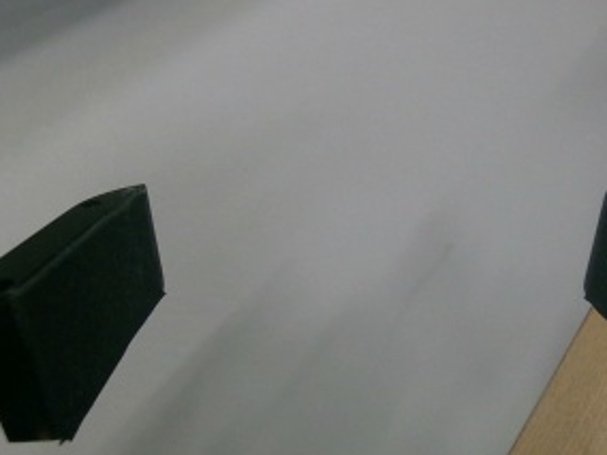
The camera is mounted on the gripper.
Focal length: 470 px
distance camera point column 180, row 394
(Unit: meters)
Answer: 0.123 meters
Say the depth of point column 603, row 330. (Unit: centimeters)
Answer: 13.8 centimeters
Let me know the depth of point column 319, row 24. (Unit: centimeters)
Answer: 19.7 centimeters
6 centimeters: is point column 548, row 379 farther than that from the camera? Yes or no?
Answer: yes
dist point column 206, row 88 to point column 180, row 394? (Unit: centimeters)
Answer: 10.9 centimeters
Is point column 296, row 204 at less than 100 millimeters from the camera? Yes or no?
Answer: no
